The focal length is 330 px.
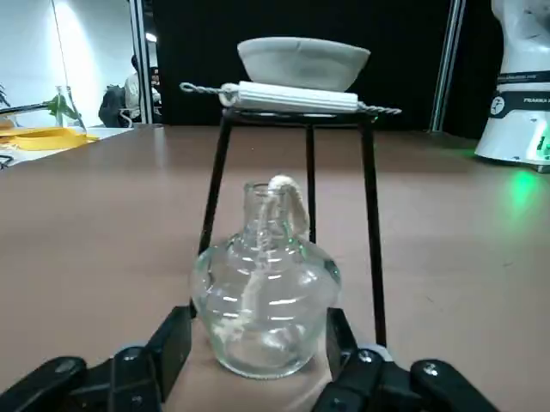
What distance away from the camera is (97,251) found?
0.950 feet

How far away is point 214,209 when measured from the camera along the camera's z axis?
0.18 meters

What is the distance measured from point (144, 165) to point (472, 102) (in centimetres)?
108.4

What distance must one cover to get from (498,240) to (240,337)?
307 millimetres

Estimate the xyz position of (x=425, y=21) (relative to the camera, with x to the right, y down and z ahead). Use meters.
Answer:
(0.534, -0.677, 1.182)

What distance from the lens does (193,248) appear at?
301 millimetres

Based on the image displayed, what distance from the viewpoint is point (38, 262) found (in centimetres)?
26.9

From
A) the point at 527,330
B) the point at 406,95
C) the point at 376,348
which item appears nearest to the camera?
the point at 376,348

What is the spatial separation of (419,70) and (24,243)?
4.390 ft

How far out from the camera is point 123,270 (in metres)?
0.26

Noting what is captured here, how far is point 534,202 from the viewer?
0.47 m

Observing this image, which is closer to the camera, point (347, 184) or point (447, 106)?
point (347, 184)

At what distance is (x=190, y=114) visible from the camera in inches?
51.32

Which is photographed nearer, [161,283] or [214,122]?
[161,283]

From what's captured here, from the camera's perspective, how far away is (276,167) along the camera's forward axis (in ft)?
2.07

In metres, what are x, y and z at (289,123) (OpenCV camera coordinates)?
(0.006, -0.040, 0.151)

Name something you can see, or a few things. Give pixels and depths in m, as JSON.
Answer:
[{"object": "alcohol lamp", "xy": [267, 330], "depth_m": 0.149}]

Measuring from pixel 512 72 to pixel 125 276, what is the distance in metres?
0.81
